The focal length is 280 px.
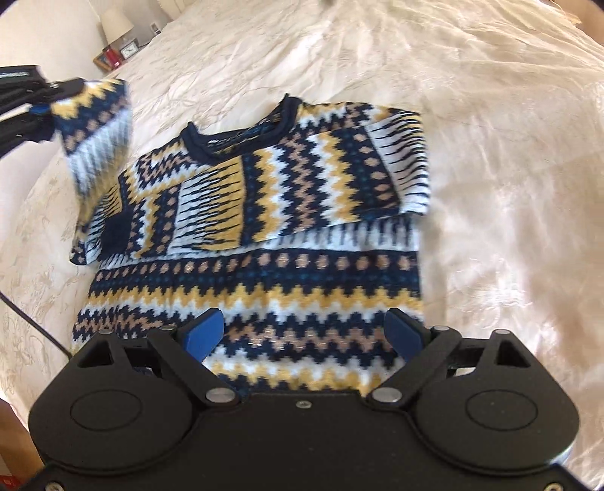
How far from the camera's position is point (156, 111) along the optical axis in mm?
466

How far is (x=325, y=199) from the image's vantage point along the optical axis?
260 millimetres

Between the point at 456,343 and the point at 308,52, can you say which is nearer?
the point at 456,343

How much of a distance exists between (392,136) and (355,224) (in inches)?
4.52

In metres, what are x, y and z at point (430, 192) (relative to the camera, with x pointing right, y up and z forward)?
(0.116, 0.053, 0.241)

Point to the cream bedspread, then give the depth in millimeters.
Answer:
(491, 170), 227 millimeters

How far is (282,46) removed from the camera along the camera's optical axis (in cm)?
46.6

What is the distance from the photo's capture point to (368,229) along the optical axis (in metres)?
0.237

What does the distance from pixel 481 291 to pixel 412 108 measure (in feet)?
0.727

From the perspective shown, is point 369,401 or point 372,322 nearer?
point 369,401

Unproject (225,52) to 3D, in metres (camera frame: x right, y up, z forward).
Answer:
(-0.193, 0.471, 0.537)

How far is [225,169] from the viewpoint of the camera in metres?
0.309

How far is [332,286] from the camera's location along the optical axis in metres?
0.224

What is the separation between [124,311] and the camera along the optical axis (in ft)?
0.819

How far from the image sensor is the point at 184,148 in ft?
1.211

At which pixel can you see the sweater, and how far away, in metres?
(264,234), 0.255 metres

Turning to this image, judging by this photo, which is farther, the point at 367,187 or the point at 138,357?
the point at 367,187

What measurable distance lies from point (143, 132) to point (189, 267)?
0.351 metres

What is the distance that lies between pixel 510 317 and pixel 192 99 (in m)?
0.564
